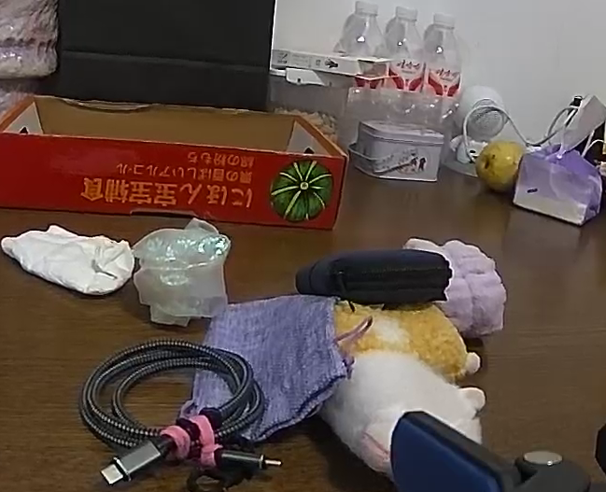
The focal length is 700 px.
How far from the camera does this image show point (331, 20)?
0.96m

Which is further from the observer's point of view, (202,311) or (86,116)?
(86,116)

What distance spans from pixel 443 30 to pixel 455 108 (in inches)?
4.55

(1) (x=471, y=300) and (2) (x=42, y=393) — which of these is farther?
(1) (x=471, y=300)

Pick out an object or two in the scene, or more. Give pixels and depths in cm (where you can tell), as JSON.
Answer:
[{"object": "open red cardboard box", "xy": [165, 175], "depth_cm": 60.9}, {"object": "purple cloth", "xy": [282, 367], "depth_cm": 35.1}, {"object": "coiled grey cable", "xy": [165, 400]}, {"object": "yellow-white plush toy", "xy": [399, 372], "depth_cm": 32.0}, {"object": "dark pouch", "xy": [375, 274], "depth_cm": 36.7}]

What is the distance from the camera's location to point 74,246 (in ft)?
1.62

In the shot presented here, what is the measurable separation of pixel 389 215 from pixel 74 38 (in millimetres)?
422

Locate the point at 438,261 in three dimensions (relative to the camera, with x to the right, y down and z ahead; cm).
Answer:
(7.5, 0.9, 38.2)

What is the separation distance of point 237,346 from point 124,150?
26.2cm

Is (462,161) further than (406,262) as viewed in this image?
Yes

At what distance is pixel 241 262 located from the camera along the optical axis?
1.814ft

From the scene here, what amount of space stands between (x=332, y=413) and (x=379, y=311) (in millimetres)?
63

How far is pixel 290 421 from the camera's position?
12.56 inches

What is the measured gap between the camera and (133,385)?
1.174 ft

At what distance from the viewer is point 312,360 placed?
329 millimetres

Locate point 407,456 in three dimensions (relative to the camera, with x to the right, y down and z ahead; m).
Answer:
(0.022, 0.041, 0.133)

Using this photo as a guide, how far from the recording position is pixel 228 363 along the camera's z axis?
36.3 centimetres

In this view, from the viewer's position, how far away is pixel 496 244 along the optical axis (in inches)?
28.05
